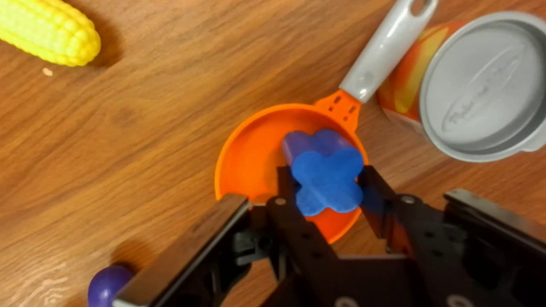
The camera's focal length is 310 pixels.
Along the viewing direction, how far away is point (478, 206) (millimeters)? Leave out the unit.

119

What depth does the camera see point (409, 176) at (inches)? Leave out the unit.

9.1

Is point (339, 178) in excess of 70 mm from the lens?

yes

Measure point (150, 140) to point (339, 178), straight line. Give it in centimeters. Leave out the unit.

13.4

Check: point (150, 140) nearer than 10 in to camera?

yes

